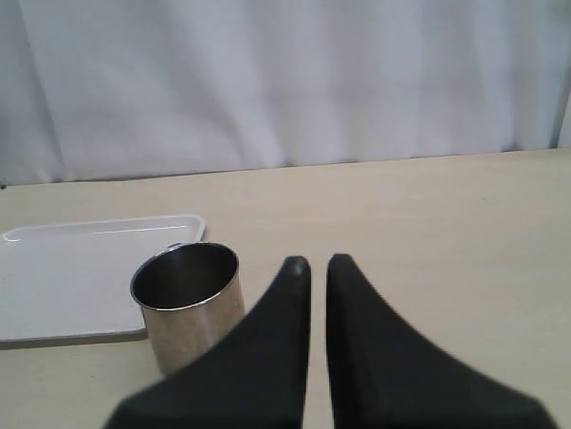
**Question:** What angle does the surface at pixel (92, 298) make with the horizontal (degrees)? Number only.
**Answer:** 2

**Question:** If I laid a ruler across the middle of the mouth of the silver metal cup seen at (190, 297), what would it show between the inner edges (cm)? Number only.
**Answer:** 8

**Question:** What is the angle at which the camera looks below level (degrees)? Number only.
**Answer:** 29

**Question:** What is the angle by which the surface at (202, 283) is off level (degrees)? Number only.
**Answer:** 83

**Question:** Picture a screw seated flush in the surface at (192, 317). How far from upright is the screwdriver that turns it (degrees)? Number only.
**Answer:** 89

